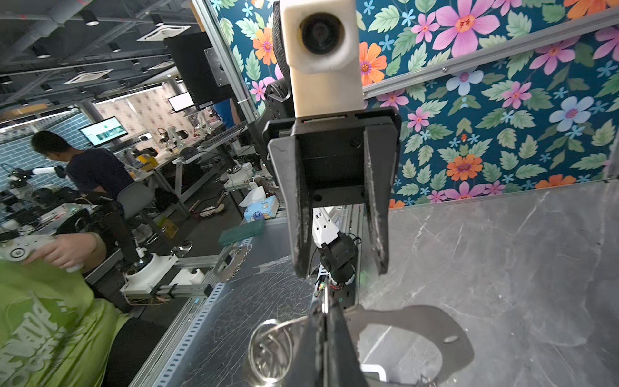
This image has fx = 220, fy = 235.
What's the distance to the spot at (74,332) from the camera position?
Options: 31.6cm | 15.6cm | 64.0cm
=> 64.0cm
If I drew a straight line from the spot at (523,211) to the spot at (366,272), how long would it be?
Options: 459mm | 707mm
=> 459mm
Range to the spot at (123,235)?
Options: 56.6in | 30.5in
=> 30.5in
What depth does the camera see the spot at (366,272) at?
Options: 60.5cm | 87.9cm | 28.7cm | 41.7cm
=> 60.5cm
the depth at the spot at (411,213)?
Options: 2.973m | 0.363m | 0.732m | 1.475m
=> 0.732m
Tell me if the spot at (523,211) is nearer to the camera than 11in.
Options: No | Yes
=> No
